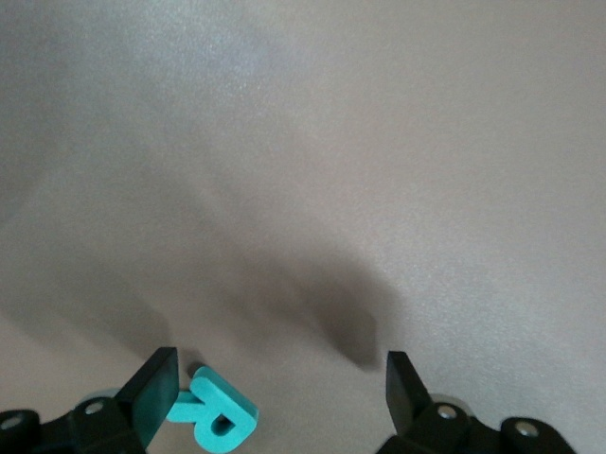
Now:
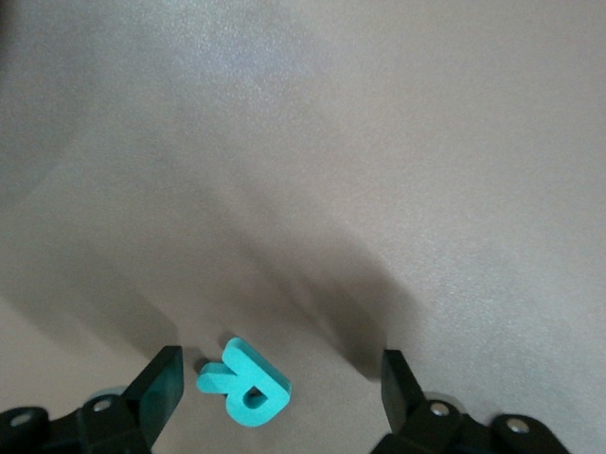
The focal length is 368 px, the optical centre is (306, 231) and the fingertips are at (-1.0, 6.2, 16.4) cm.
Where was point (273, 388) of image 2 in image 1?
[240, 415]
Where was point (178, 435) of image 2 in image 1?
out of view
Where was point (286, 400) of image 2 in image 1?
[253, 426]
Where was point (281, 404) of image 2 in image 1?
[248, 430]
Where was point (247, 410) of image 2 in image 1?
[215, 437]
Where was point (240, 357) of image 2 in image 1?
[207, 386]
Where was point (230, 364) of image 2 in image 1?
[198, 394]
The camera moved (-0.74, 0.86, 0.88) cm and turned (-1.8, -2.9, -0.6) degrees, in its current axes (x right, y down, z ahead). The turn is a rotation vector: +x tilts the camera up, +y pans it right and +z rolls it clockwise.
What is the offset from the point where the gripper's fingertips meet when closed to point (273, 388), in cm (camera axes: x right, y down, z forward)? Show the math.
Same point in image 1: (240, 415)
Lens distortion: small
With the camera's turn undone = (240, 415) rotated by (1.8, 2.9, 0.6) degrees = (258, 399)
Disparity in x = 258 - 273 = -15 px
Pixels from centre = 258 - 306 = -48 px
Depth = (focal length · move right - pixels from centre · move ahead) / disparity = (368 · (-0.74) - (-48) · 0.88) / (-15) = (-272.32 - (-42.24)) / (-15) = -230.08 / (-15) = 15.3 cm
Right of the camera = (x - centre x) · depth / focal length = (273 - 306) · 15.3 / 368 = -1.4 cm
Down from the camera = (y - centre y) · depth / focal length = (388 - 231) · 15.3 / 368 = 6.5 cm
Offset = (right, down, depth) - fingertips = (-1.4, 6.5, 15.3) - (-1.0, 6.2, 16.4) = (-0.4, 0.3, -1.1) cm
If I closed now, would that point be between the fingertips? yes
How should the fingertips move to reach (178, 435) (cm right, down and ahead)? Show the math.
Same point in image 1: out of view, so can't triangulate
Depth ≈ 16.2 cm
Right of the camera = (x - centre x) · depth / focal length = (178 - 306) · 16.2 / 368 = -5.6 cm
Down from the camera = (y - centre y) · depth / focal length = (435 - 231) · 16.2 / 368 = 9.0 cm
Offset = (right, down, depth) - fingertips = (-5.6, 9.0, 16.2) - (-1.0, 6.2, 16.4) = (-4.6, 2.8, -0.2) cm
If I closed now, would that point be between the fingertips? no
